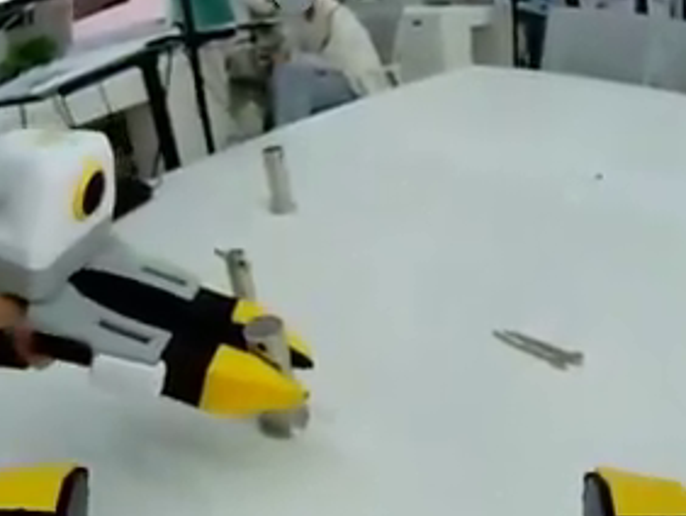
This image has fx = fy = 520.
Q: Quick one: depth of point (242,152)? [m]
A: approximately 0.699 m
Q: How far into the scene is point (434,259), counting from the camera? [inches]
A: approximately 15.6 in
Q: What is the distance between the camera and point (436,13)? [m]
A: approximately 3.123 m
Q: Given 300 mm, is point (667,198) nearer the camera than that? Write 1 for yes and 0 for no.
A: 0
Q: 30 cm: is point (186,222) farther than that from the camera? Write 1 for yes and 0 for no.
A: 1
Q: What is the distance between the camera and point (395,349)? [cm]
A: approximately 30.8 cm
